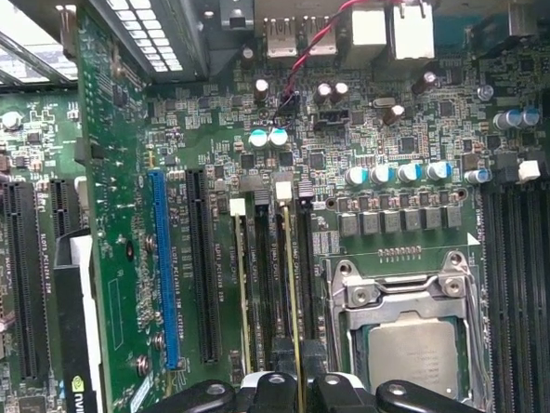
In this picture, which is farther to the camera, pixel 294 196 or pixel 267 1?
pixel 294 196

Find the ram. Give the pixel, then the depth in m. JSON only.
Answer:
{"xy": [288, 281], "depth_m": 0.172}

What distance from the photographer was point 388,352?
0.575 ft

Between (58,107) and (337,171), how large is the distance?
0.14 m

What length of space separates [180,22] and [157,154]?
0.225 ft

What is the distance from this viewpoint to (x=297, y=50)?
16.7 centimetres

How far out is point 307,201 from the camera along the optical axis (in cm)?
16.6

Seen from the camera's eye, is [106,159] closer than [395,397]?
No

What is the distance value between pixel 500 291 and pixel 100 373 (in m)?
0.18

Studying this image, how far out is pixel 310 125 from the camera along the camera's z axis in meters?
0.18

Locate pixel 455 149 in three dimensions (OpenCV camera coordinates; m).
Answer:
(0.090, -0.029, 0.184)

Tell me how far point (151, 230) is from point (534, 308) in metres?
0.19

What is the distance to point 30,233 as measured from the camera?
167 millimetres

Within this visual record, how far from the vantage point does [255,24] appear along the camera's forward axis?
0.526 ft

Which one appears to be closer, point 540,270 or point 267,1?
point 267,1

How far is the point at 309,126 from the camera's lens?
7.08 inches

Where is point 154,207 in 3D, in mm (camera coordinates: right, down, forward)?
(-54, 1, 165)

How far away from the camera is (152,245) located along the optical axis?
6.06 inches
